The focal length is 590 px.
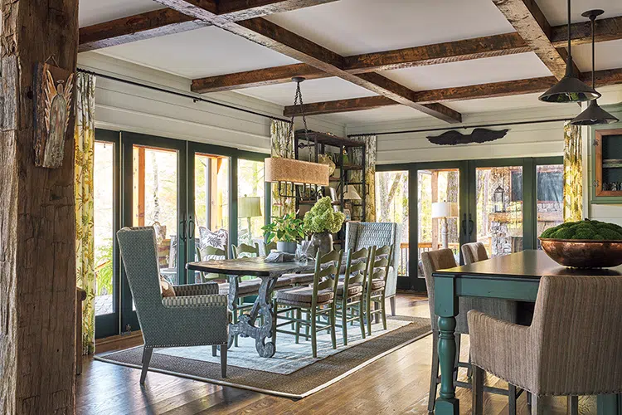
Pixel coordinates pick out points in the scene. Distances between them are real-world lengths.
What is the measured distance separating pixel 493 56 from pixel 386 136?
4046 mm

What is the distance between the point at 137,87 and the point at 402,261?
5.00 meters

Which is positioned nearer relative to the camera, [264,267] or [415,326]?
[264,267]

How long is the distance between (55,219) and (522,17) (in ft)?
10.3

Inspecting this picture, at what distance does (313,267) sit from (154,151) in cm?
229

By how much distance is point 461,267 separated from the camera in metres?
3.02

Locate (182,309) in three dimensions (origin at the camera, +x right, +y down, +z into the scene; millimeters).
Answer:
(-906, 718, 4180)

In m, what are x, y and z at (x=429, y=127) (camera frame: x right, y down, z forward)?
(1.78, -1.20, 8.88)

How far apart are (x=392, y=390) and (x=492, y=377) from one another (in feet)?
2.78

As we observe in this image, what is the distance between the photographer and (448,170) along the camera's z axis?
8.80 m

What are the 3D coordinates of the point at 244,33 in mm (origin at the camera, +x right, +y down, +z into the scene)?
(-486, -1266, 4309)

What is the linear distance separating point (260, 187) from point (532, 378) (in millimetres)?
5748

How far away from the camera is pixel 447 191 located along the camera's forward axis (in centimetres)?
878

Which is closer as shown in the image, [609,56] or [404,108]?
[609,56]

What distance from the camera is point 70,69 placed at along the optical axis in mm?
2600

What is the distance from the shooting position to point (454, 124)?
28.5 feet

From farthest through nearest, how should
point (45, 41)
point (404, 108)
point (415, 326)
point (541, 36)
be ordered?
1. point (404, 108)
2. point (415, 326)
3. point (541, 36)
4. point (45, 41)

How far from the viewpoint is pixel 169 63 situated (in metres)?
5.75

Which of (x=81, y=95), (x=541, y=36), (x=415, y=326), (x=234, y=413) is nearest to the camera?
(x=234, y=413)

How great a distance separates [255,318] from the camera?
5.03 metres

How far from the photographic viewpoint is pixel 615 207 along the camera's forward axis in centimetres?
612

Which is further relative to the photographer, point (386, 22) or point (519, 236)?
point (519, 236)

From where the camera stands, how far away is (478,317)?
258 cm
